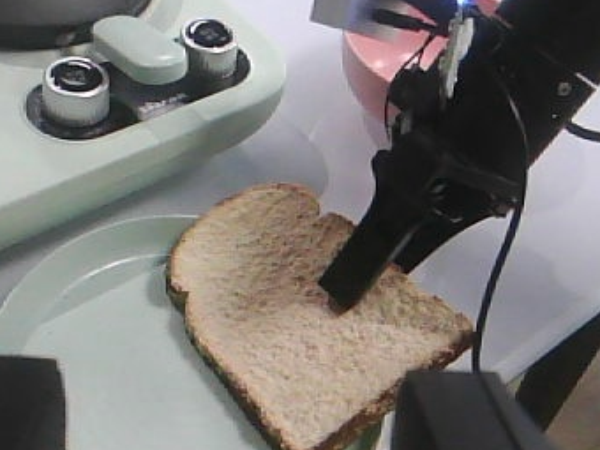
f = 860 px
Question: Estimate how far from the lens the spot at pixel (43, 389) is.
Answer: 10.3 cm, roughly.

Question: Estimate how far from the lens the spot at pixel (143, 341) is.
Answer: 42.6 cm, roughly.

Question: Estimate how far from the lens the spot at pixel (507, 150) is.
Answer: 38.1 cm, roughly.

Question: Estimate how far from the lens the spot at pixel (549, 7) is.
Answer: 36.3 cm, roughly.

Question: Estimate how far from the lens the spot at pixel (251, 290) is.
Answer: 43.4 cm, roughly.

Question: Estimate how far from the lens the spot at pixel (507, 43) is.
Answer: 37.1 cm, roughly.

